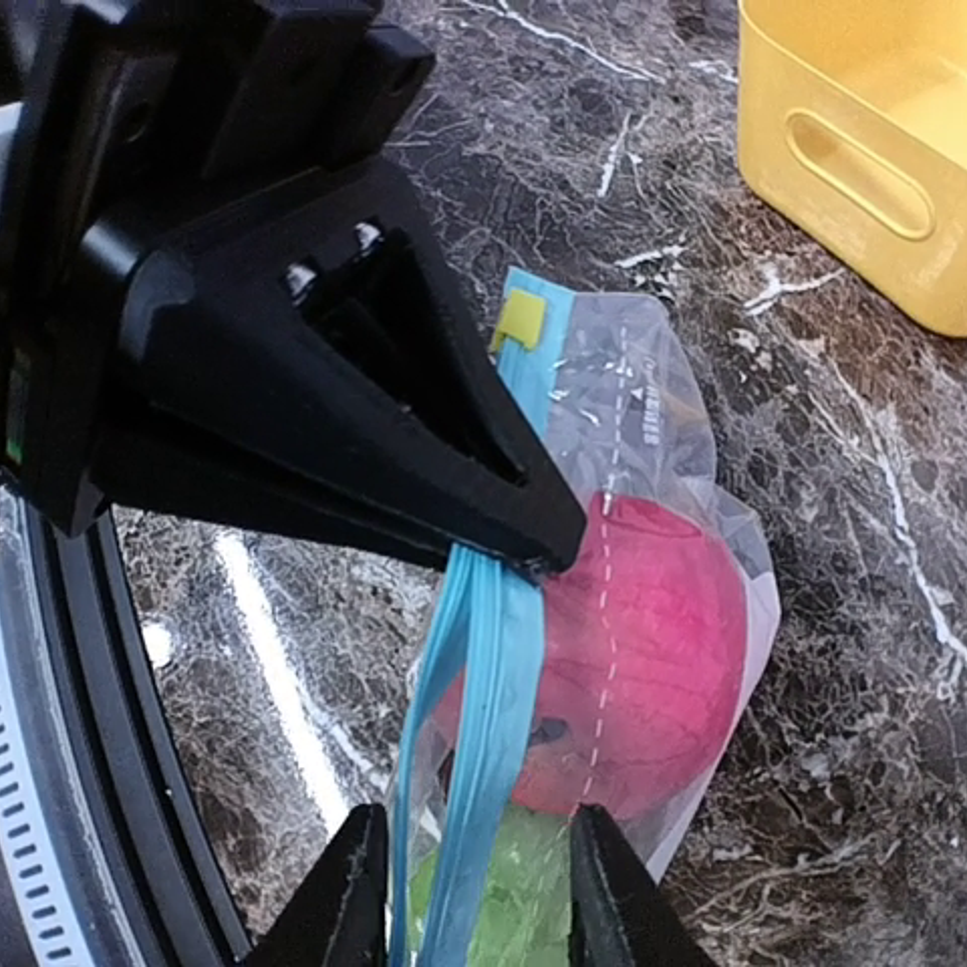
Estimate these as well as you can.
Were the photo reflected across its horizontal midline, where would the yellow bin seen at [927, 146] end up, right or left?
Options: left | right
right
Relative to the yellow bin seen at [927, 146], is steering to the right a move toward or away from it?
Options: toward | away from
toward
